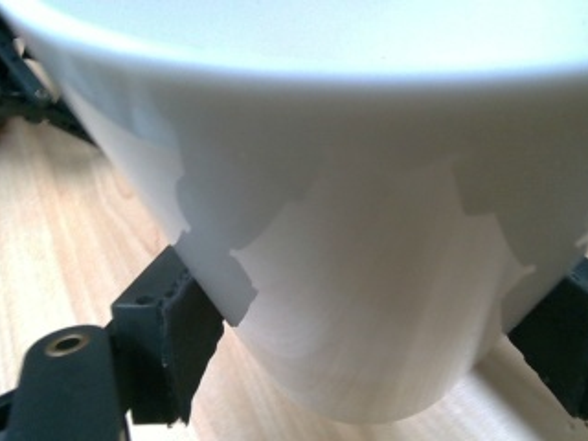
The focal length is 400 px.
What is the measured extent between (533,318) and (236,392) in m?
0.12

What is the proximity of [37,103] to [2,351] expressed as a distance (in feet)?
0.42

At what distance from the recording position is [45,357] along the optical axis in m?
0.06

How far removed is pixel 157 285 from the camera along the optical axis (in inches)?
2.91

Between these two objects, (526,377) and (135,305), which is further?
(526,377)

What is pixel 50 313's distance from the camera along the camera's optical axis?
0.19 metres

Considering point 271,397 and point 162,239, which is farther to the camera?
point 162,239

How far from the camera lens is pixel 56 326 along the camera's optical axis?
183 mm

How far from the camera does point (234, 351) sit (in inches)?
6.57

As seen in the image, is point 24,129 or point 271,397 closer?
point 271,397

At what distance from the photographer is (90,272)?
0.20m

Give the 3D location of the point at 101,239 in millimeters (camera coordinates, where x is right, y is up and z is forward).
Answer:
(-99, -10, 215)

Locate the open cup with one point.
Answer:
(368, 304)

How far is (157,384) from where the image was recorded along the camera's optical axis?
7.0cm

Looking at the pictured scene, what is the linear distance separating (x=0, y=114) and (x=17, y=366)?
0.429 feet

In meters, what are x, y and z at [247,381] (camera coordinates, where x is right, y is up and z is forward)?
(-0.018, -0.063, 0.158)

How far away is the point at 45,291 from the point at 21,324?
1.7 cm

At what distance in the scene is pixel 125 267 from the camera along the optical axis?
0.662 ft
